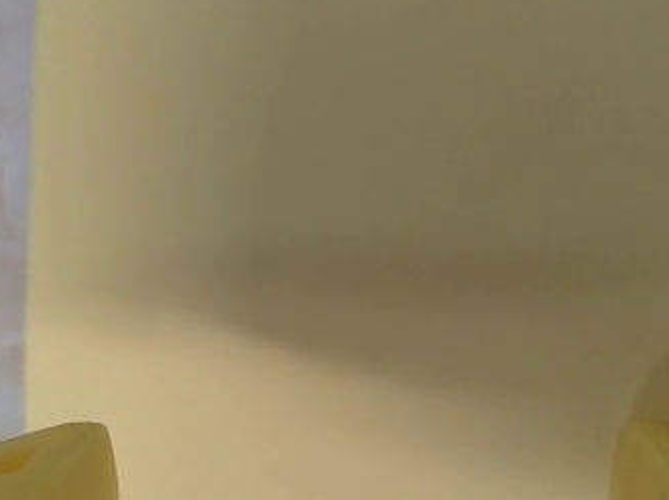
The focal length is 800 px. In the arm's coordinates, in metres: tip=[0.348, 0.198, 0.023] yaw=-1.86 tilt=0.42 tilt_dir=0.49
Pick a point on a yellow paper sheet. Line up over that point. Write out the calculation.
Yellow paper sheet: at (393, 192)
Going straight down, the gripper lands at: (394, 410)
Error right in the picture ~ 0.001 m
Error up in the picture ~ 0.029 m
Picture right, in the arm's axes = (cos(yaw), sin(yaw)) = (cos(-1.86), sin(-1.86)) = (-0.285, -0.958)
Picture up, in the arm's axes = (-sin(yaw), cos(yaw)) = (0.958, -0.285)
Move = error right * picture right + error up * picture up = 0.001 * (-0.285, -0.958) + 0.029 * (0.958, -0.285) = (0.027, -0.009) m
Goal = tip + move = (0.348, 0.198) + (0.027, -0.009) = (0.375, 0.189) m
Distance to move = sqrt(0.027**2 + (-0.009)**2) = 0.028 m
Lined up before the move (within 0.02 m)? 0.028 >= 0.02, so no
